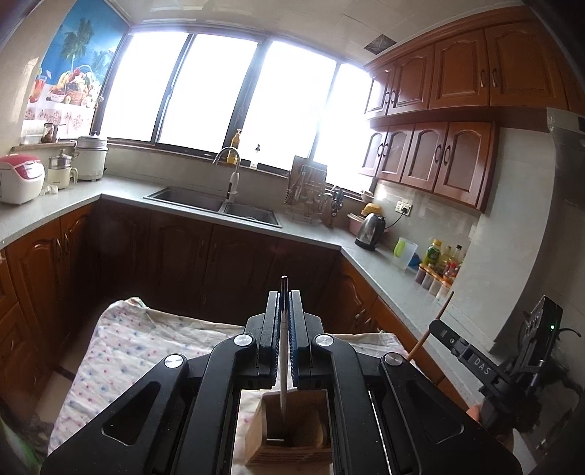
Give the pixel coordinates of the counter.
395,278

Which is further into the scene, the spot at pixel 232,147 or the spot at pixel 267,263?
The spot at pixel 232,147.

the spot at pixel 193,178 or the spot at pixel 376,179 nearer to camera
The spot at pixel 193,178.

What's the camera depth reading for the cabinets at 431,157 (centimetres)?
96.2 cm.

Point to the cloth-covered bench.
128,351

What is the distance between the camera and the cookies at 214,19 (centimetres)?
No cookies in view.

